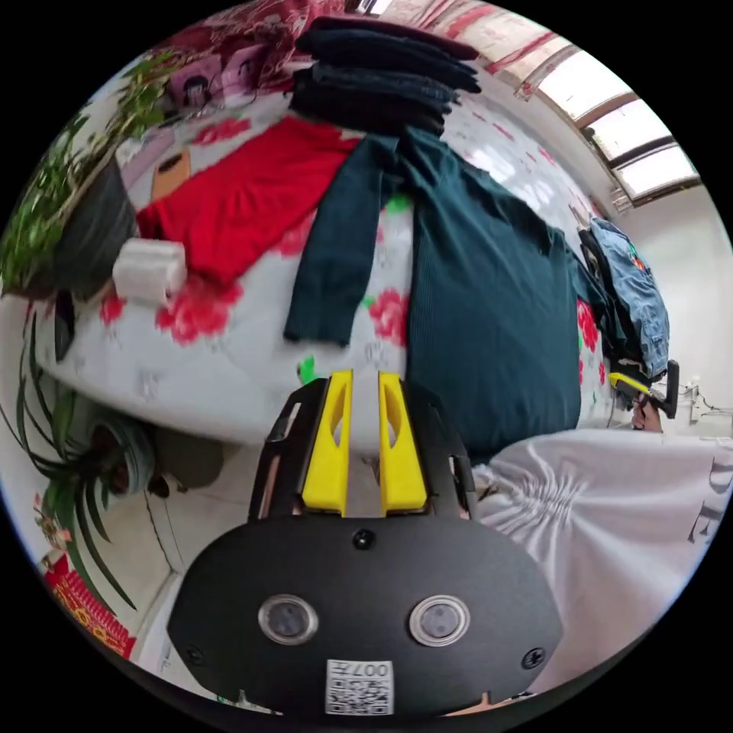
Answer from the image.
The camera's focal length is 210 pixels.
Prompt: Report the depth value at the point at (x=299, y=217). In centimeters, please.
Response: 24.9 centimeters

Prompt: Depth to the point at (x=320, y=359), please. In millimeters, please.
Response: 254 millimeters

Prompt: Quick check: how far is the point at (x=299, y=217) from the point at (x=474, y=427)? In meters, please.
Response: 0.403 meters

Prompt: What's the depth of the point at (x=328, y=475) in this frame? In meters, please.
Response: 0.068 meters

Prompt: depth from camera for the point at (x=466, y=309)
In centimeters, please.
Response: 31.5 centimeters

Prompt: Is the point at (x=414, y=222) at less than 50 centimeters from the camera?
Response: Yes

